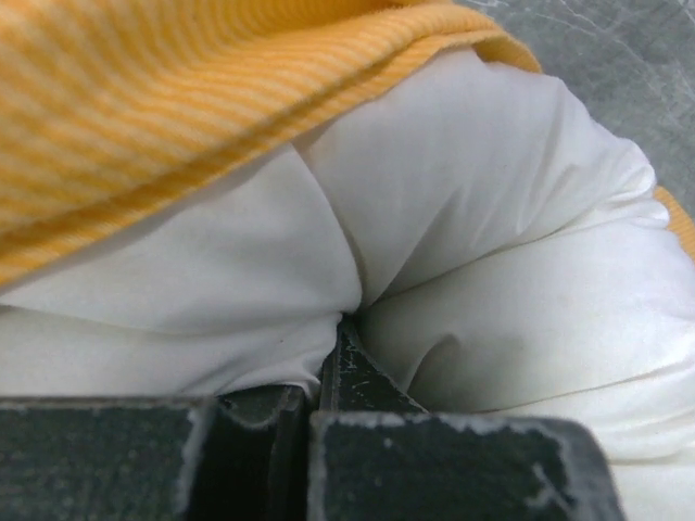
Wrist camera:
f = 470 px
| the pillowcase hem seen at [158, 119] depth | 5.6 centimeters |
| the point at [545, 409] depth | 10.1 centimeters |
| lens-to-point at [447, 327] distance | 10.9 centimeters |
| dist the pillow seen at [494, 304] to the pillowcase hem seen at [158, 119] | 8.1 centimeters |
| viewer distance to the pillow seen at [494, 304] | 10.7 centimeters |
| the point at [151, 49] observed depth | 5.7 centimeters |
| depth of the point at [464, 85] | 9.0 centimeters |
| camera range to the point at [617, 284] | 10.6 centimeters |
